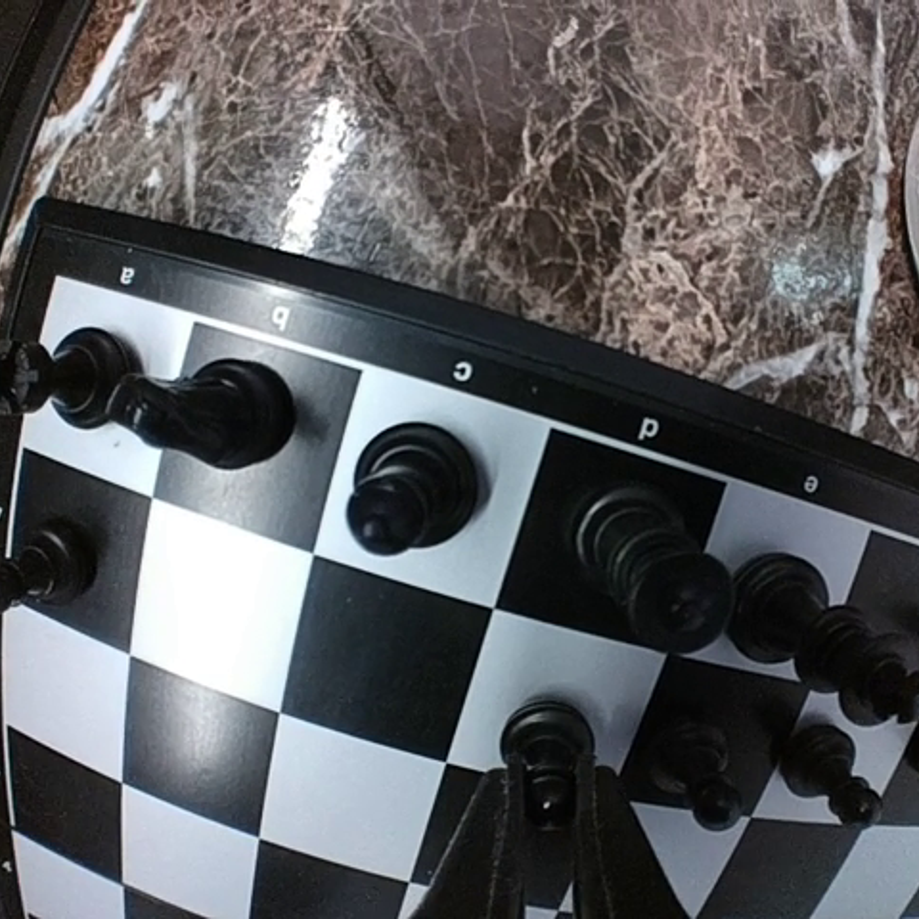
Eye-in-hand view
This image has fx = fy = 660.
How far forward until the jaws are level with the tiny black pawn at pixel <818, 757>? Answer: 13 mm more.
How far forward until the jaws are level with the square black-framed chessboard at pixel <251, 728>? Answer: 12 mm more.
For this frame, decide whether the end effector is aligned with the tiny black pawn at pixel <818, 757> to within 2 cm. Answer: No
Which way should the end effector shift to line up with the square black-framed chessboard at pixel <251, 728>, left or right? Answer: Left, as far as I can tell.
